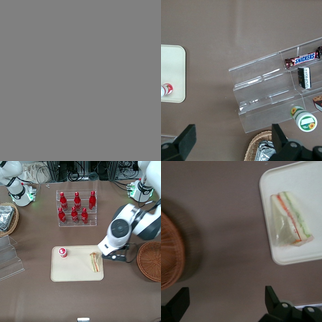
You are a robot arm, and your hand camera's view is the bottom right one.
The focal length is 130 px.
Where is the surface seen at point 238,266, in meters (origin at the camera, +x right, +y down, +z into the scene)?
(-0.009, 0.081, 0.425)

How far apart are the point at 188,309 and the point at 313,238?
0.515 m

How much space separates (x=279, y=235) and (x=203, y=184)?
26.0cm

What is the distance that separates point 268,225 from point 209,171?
0.217 metres

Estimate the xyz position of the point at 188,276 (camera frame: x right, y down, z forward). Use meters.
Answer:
(-0.187, 0.122, 0.459)

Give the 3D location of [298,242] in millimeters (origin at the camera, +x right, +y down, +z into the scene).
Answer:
(163, 4, 364)

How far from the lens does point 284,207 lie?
35.1 cm

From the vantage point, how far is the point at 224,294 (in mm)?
466

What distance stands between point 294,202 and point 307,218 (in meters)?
0.058

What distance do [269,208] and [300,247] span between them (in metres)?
0.147

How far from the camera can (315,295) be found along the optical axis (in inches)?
16.69

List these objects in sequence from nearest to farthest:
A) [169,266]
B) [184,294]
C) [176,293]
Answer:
1. [184,294]
2. [169,266]
3. [176,293]

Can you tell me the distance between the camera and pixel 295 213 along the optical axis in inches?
13.89

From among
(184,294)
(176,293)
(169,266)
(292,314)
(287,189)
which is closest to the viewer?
(292,314)

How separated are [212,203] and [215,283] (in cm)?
26.7

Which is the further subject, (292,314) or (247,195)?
(247,195)

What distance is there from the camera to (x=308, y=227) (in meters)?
0.360

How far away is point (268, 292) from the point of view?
128 millimetres

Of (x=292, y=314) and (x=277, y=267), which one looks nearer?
(x=292, y=314)

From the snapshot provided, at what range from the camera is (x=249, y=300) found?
1.513 ft

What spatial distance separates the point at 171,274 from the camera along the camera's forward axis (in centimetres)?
42.2

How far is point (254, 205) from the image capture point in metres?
0.363

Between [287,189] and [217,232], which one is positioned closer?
[287,189]
